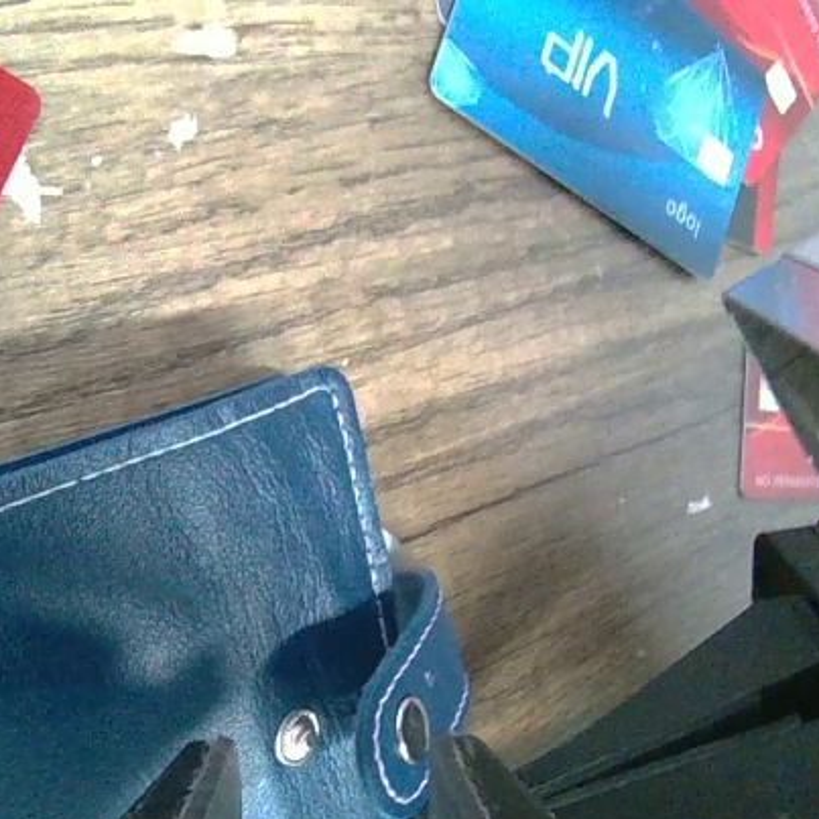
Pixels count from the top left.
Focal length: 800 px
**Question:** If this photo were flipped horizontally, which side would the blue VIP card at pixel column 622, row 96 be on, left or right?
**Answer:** left

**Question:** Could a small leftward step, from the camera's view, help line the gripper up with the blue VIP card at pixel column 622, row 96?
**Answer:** no

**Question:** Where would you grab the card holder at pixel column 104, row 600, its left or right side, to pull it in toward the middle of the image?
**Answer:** right

